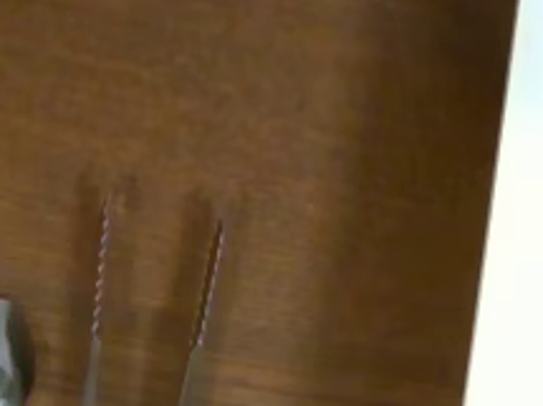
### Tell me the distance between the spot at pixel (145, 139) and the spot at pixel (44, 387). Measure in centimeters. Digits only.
9.4

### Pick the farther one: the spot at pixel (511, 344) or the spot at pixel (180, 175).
spot at pixel (180, 175)

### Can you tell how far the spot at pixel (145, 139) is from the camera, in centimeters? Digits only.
30.0

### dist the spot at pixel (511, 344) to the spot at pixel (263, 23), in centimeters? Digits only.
14.7

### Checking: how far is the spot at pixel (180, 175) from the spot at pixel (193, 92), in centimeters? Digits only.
3.2

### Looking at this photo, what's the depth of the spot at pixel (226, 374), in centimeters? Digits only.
29.3

